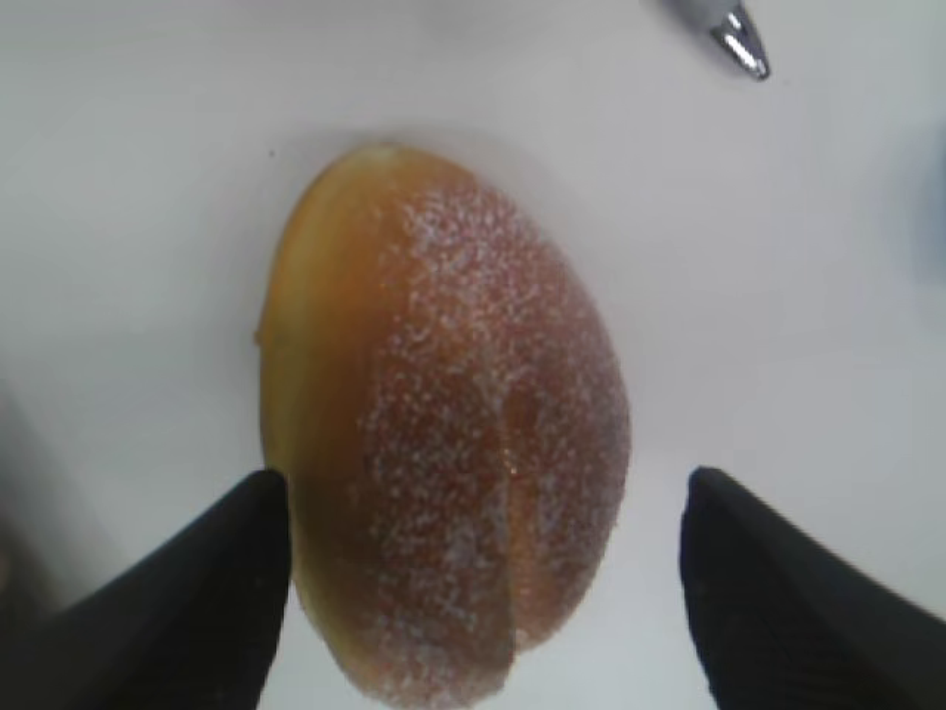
**Question:** Which direction, left or right, aligns the end effector with the white pen located at (717, 22)?
**Answer:** Right.

**Question:** In the wrist-mounted camera's picture, how far above or below the tool's aim does the white pen located at (717, 22) appear in inches? A rough figure will do.
**Answer:** 3 inches up.

**Question:** Depth reading at the white pen located at (717, 22) in inches? A rough figure will do.
**Answer:** 6 inches.

